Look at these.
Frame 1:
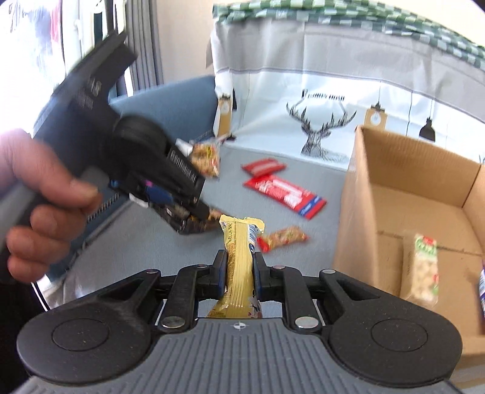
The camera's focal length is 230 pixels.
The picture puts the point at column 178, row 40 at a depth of 77.6 cm.
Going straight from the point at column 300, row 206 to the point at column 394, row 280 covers 18.8 cm.
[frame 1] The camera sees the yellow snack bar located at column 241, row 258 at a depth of 12.4 cm.
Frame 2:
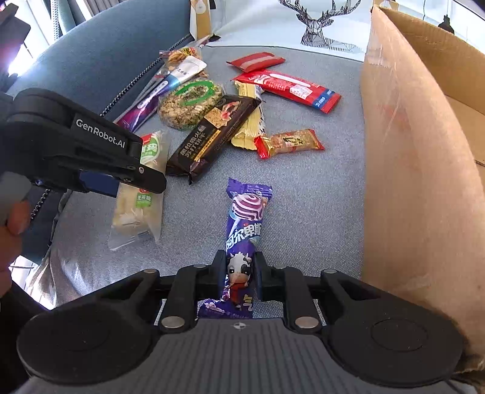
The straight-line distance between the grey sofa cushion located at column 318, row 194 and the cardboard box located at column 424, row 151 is 11.7 cm.
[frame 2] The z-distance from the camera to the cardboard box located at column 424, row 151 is 7.9 cm.
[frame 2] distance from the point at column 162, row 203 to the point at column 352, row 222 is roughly 16.9 cm
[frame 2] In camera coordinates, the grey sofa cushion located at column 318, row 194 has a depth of 19.3 cm.
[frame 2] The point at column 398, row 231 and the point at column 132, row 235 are 20.6 cm apart.
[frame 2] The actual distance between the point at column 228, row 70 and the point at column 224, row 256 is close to 30.7 cm.
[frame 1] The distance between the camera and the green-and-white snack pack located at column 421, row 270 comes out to 16.8 cm.
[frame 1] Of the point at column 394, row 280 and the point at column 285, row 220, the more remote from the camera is the point at column 285, row 220.
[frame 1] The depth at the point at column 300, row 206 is 35.1 cm.
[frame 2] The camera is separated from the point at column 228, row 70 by 31.3 cm.
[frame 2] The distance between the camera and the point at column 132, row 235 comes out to 19.0 cm.
